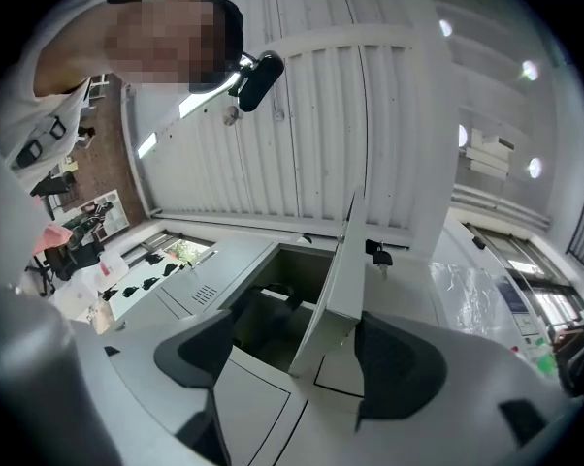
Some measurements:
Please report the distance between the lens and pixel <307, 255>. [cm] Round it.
58 centimetres
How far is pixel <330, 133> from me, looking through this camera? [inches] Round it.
49 inches
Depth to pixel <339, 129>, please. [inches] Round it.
47 inches
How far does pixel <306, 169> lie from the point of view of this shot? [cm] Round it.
148 centimetres
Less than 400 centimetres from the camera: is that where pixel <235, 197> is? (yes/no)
yes
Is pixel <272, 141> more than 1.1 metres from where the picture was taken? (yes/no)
yes
